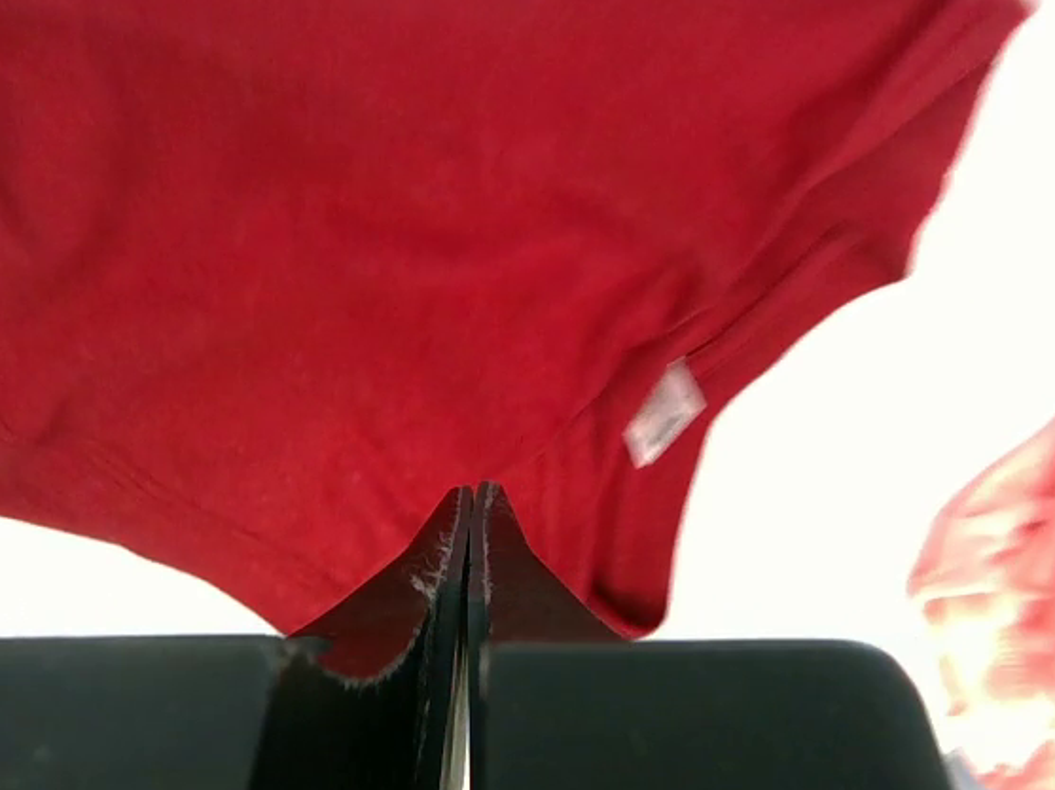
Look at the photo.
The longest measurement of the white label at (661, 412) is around 31 mm.
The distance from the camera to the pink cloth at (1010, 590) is 280 mm.
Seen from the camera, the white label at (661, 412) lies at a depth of 236 mm.
